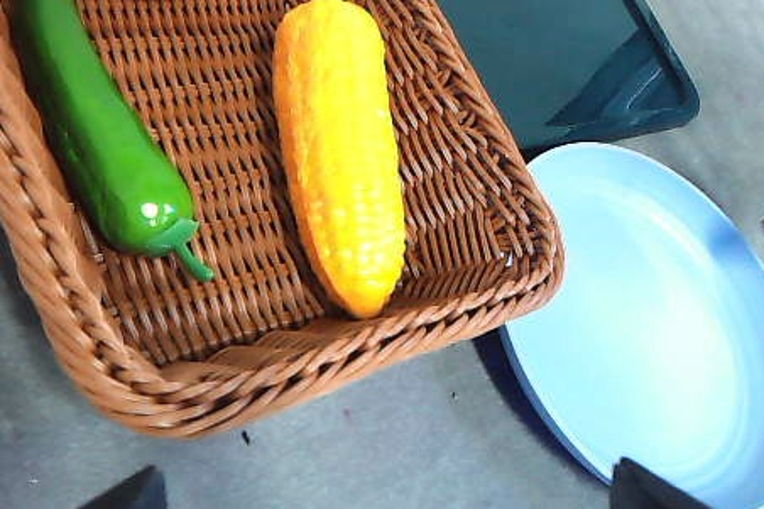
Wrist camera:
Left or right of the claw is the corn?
Left.

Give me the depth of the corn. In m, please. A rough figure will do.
Approximately 0.29 meters.

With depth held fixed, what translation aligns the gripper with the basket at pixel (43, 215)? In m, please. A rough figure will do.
Correction is 0.10 meters left and 0.02 meters up.

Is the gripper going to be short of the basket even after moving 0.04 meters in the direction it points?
yes

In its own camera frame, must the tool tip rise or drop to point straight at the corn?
I'd say up.

